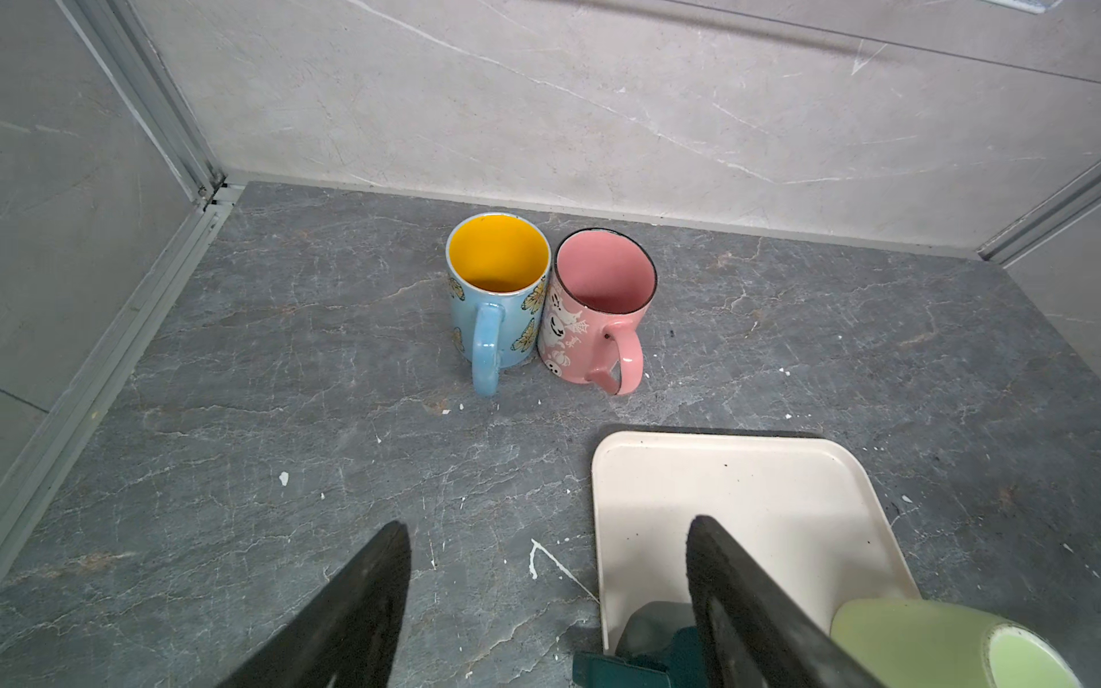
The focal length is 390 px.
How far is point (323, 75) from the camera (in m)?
0.41
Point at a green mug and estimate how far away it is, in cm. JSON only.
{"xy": [923, 643], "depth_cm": 24.7}
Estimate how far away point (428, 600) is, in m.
0.28
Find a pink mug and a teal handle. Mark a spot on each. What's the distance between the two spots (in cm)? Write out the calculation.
Pink mug: pixel (602, 273), depth: about 35.7 cm
Teal handle: pixel (491, 313), depth: about 28.8 cm
Gap across the image: about 9.9 cm
Depth gap = 35.7 - 28.8 = 6.9 cm
Total distance = sqrt(gap across the image^2 + depth gap^2) = sqrt(9.9^2 + 6.9^2) = 12.1 cm
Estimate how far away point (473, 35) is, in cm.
39.1
